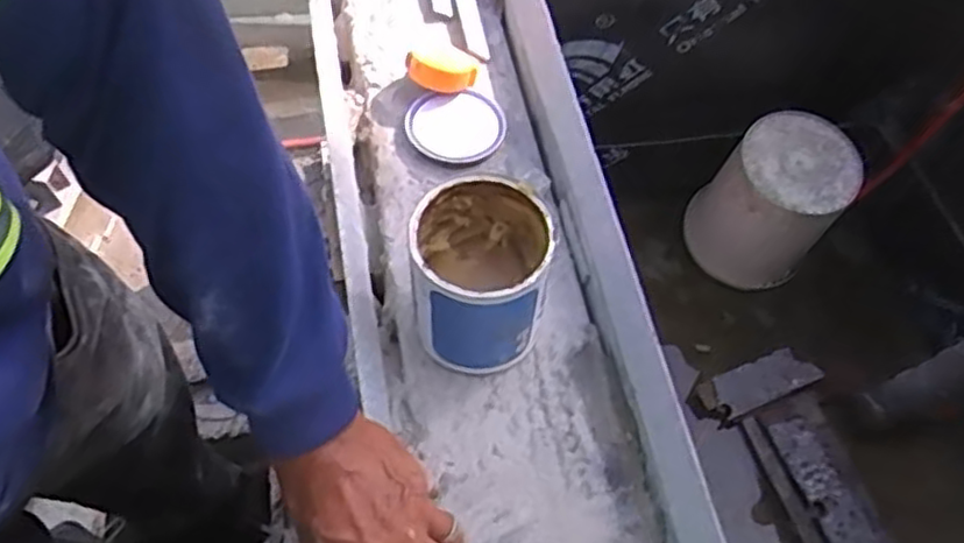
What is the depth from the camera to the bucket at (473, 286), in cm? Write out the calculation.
Edge pixels: (482, 174), (482, 374)
Physical size across the view ≈ 14.9 cm
Size in the image = 374 - 174 = 200 px
Focal length ≈ 770 px
Depth = focal length · physical size / size in the image = 770 · 14.9 / 200 = 57.4 cm
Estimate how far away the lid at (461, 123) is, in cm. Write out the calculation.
Edge pixels: (403, 126), (506, 126)
Physical size across the view ≈ 9.6 cm
Size in the image = 506 - 403 = 103 px
Depth = focal length · physical size / size in the image = 770 · 9.6 / 103 = 71.8 cm
